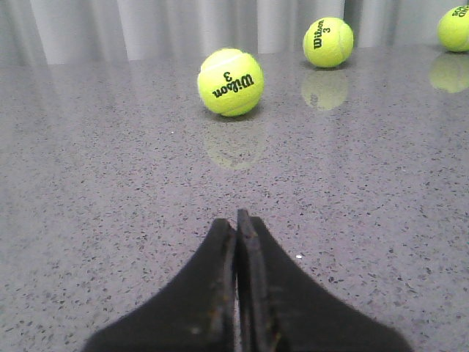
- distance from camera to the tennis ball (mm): 343
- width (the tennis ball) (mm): 66
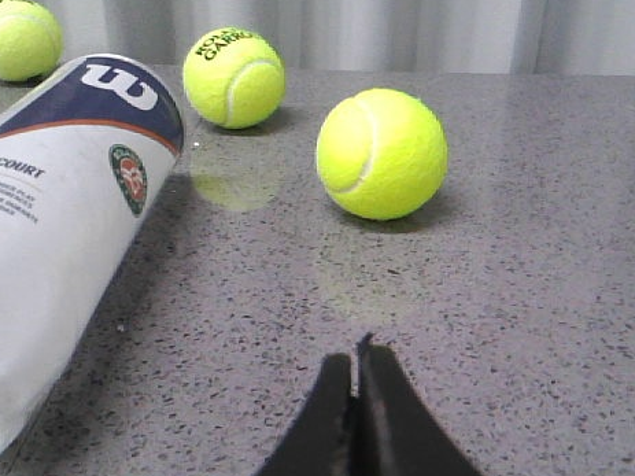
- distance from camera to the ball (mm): 317
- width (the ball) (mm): 66
